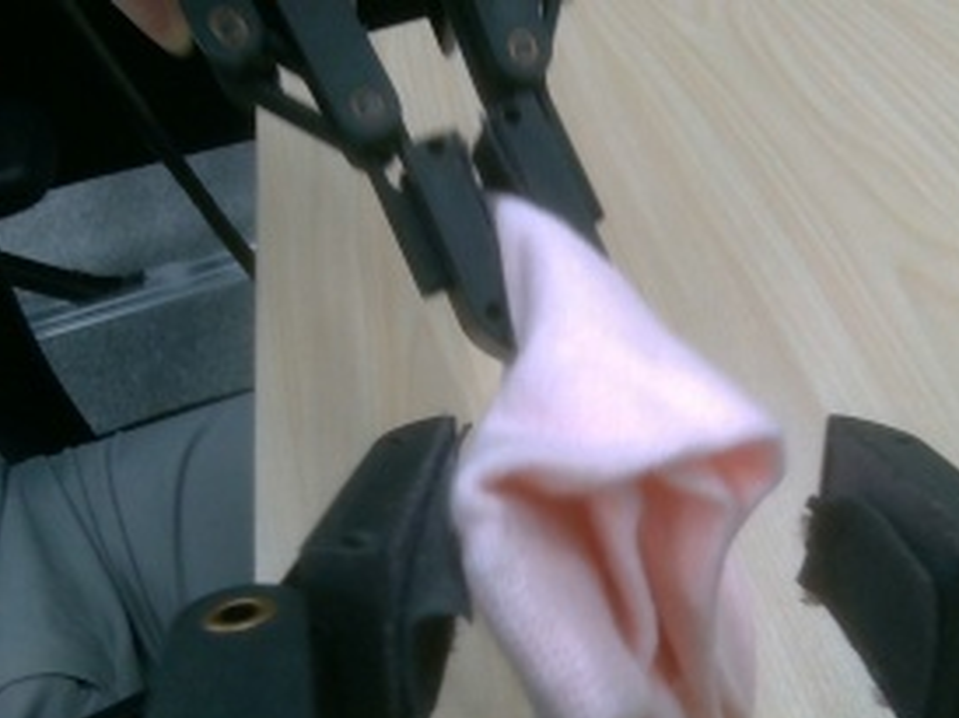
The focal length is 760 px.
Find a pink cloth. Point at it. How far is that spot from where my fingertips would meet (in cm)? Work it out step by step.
Where the fingertips would meet: at (629, 464), depth ~ 11.2 cm
Pink cloth: at (617, 471), depth ~ 8.6 cm
Ahead = object depth - fingertip depth = 8.6 - 11.2 = -2.6 cm
Right of the fingertips ~ -0.3 cm
Down from the fingertips ~ -0.1 cm
Total distance = sqrt(ahead**2 + right**2 + down**2) = sqrt((-2.6)**2 + (-0.3)**2 + (-0.1)**2) = 2.6 cm
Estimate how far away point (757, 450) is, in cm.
9.0
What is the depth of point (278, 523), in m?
0.25
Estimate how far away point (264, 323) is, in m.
0.31
